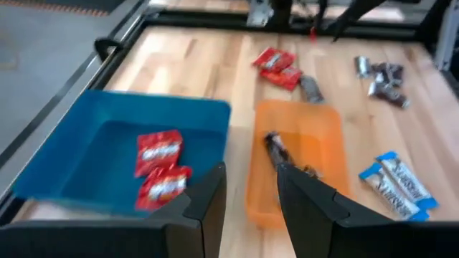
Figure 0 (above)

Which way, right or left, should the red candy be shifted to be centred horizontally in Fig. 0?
Right

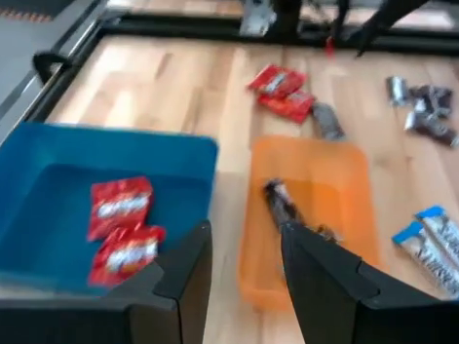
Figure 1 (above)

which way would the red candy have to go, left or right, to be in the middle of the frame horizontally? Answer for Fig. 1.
Right

